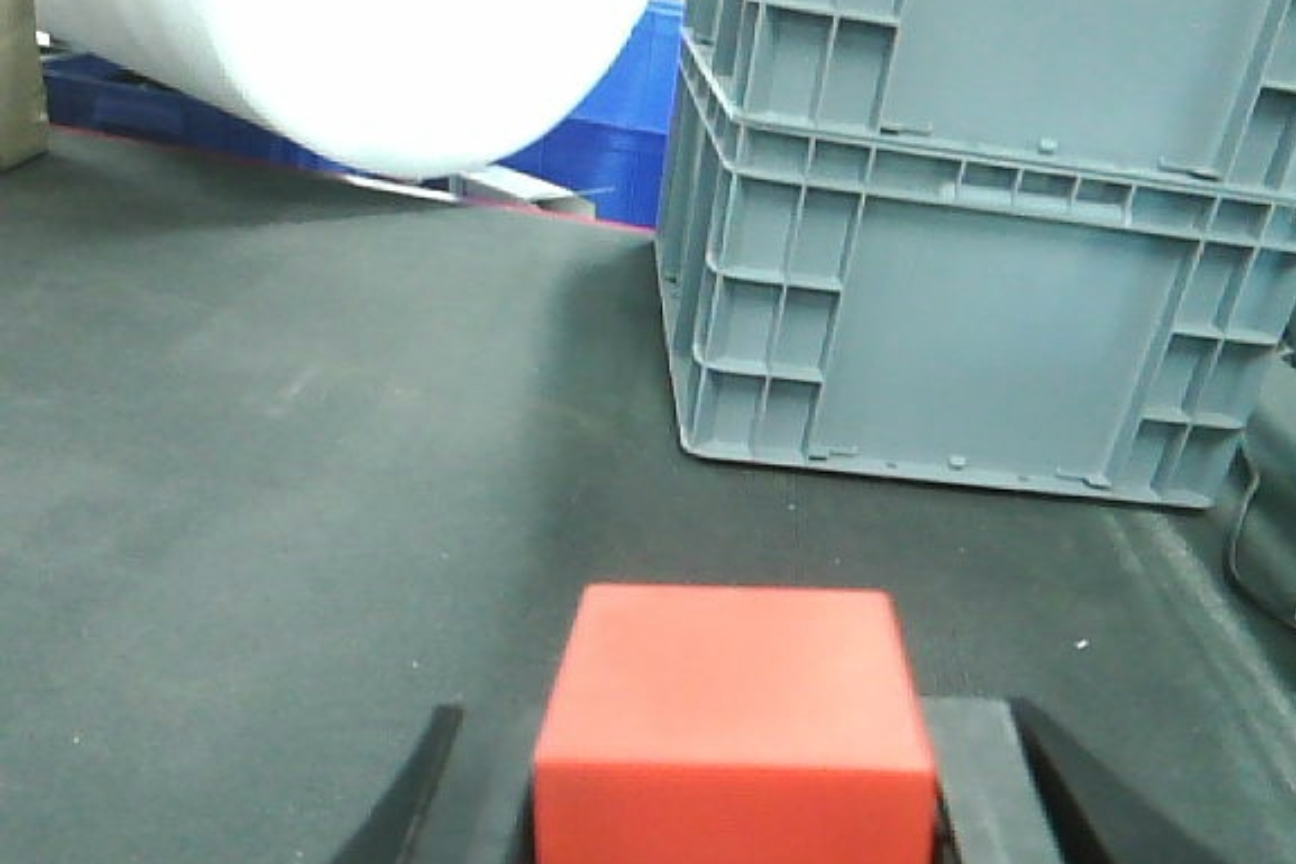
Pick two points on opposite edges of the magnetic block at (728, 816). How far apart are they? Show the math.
Actual size ≈ 3.3 cm
Endpoints: (533, 816), (935, 816)
Size in pixels = 935 − 533 = 402 px
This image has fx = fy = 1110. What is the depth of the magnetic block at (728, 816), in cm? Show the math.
Depth = focal length × actual size ÷ size in pixels = 1110 × 3.3 ÷ 402 = 9.1 cm
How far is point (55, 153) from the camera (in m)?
1.20
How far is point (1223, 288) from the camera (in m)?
0.74
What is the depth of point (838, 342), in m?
0.74
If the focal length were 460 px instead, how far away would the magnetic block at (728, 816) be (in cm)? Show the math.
Depth = focal length × actual size ÷ size in pixels = 460 × 3.3 ÷ 402 = 3.8 cm
